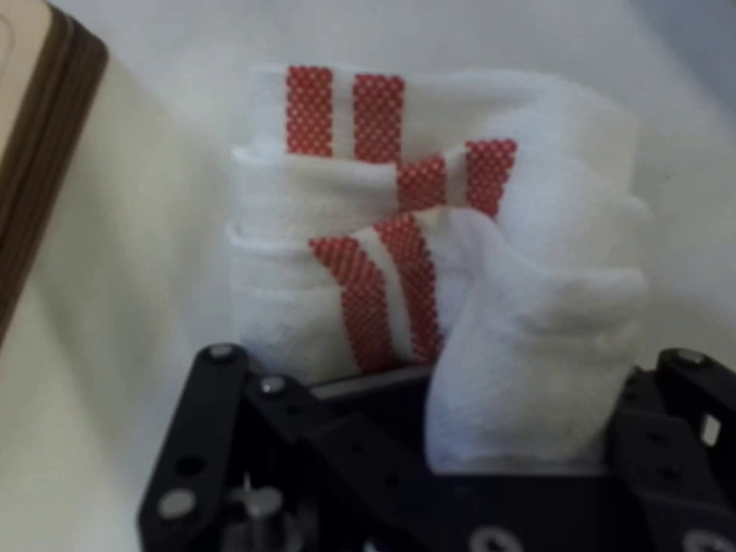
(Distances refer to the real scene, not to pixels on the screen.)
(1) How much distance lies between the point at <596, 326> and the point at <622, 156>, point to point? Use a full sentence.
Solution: The 3D distance between the point at <596, 326> and the point at <622, 156> comes to 0.038 m.
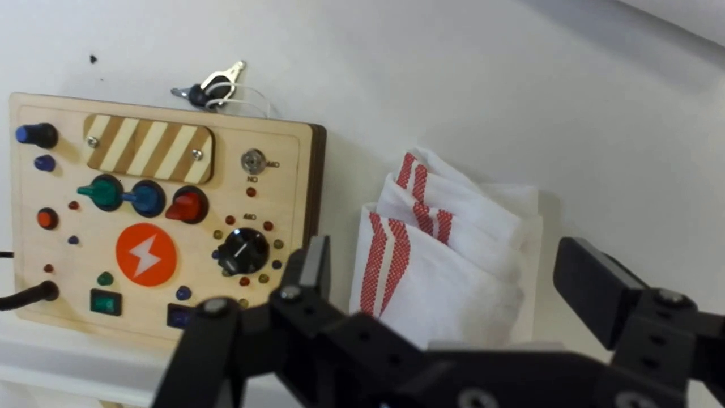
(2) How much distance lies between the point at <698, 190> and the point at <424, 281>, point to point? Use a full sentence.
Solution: The 3D distance between the point at <698, 190> and the point at <424, 281> comes to 0.156 m.
